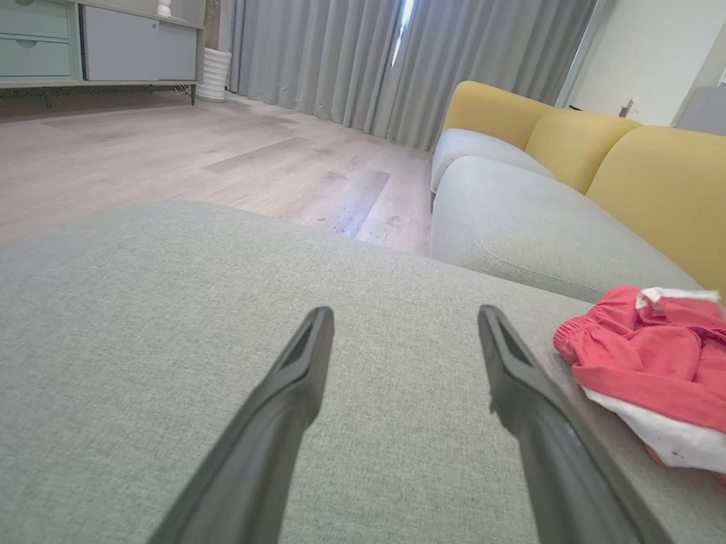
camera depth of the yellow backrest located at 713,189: 0.8 m
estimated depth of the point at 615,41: 2.3 m
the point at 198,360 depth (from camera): 0.2 m
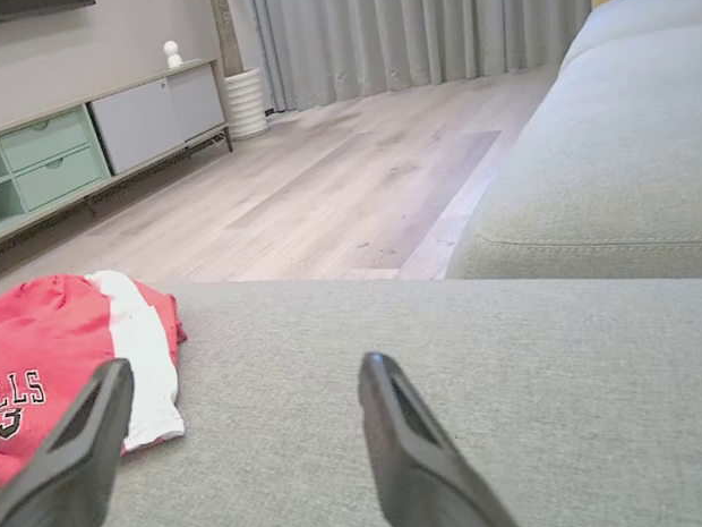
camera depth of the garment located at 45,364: 0.3 m
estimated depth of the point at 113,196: 2.7 m
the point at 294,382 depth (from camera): 0.3 m
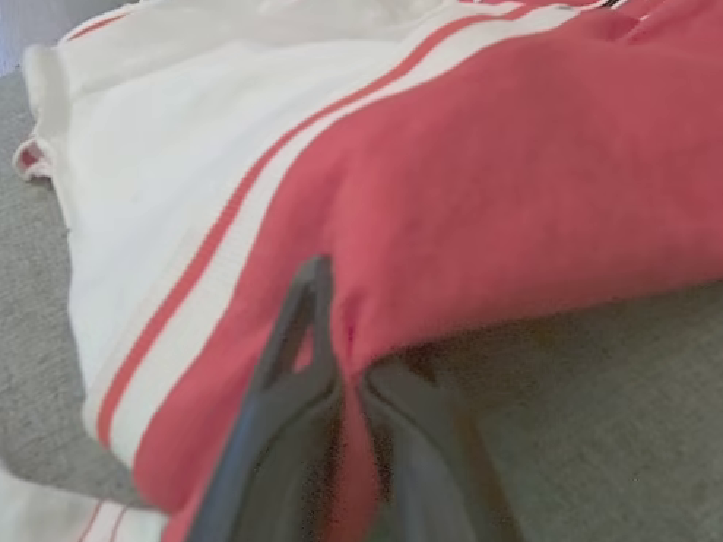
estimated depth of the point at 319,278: 0.1 m
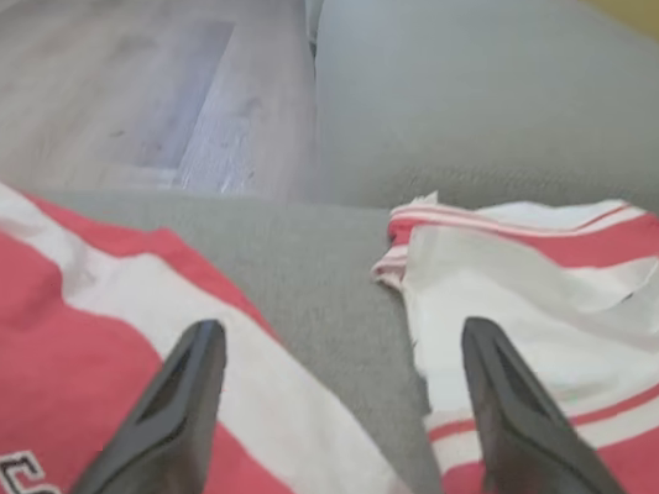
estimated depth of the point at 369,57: 0.8 m
